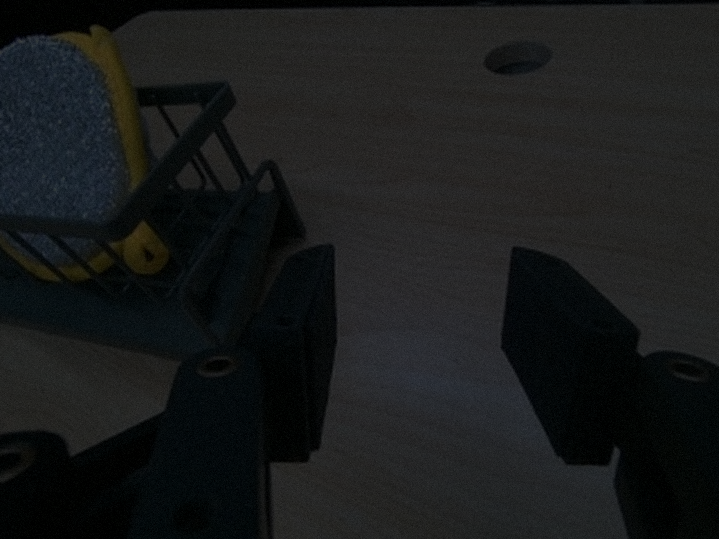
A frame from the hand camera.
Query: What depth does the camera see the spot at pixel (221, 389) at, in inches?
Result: 2.6 inches
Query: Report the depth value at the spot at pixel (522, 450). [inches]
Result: 7.3 inches
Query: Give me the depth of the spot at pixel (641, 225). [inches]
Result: 9.3 inches
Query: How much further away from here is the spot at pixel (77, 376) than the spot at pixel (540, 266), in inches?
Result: 6.9 inches
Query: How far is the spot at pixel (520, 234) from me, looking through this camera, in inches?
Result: 9.9 inches
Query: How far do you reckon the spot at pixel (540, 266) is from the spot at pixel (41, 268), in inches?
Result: 9.5 inches
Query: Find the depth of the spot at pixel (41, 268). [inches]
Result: 9.5 inches
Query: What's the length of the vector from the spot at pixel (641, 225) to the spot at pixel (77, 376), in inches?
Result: 12.1 inches
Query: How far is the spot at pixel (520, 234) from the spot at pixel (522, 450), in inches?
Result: 4.5 inches
